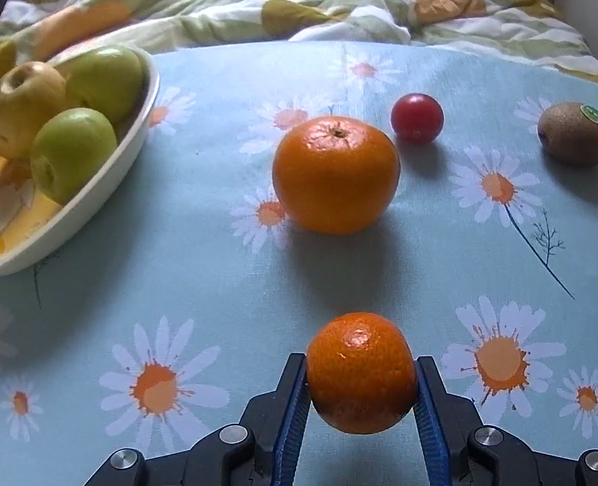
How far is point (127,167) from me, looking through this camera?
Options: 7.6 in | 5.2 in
7.6 in

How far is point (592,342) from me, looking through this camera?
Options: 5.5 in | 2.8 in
5.5 in

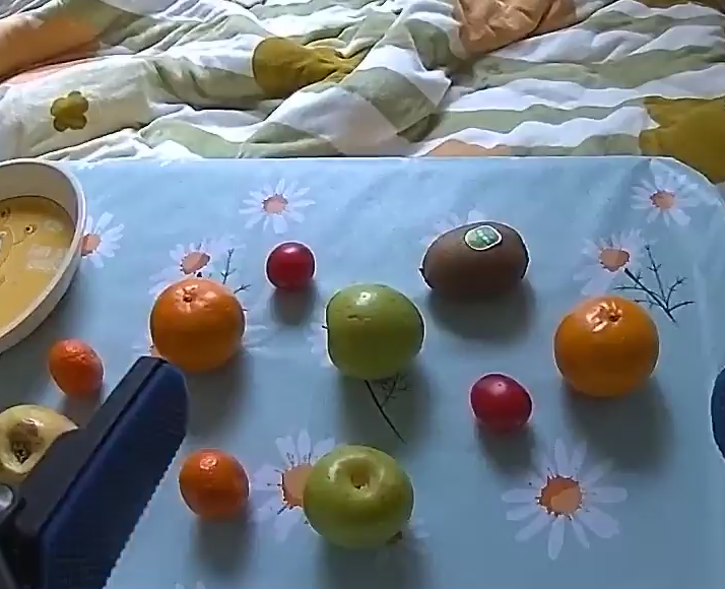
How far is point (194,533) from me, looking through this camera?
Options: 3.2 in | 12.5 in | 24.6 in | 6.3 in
12.5 in

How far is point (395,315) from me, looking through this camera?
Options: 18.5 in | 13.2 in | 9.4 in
13.2 in

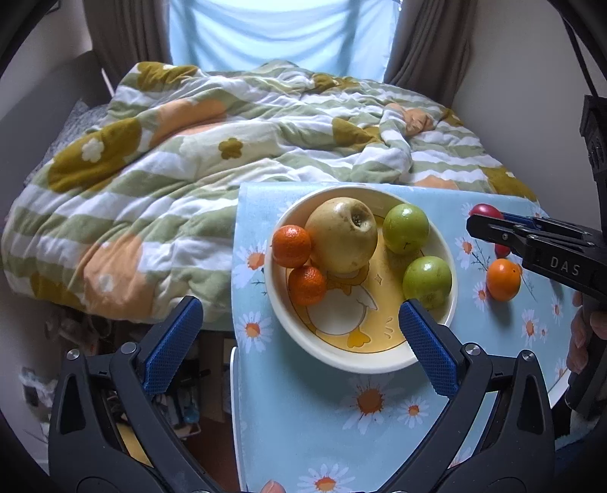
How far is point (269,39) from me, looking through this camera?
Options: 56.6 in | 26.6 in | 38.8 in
38.8 in

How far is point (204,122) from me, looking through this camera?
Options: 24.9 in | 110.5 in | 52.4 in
24.9 in

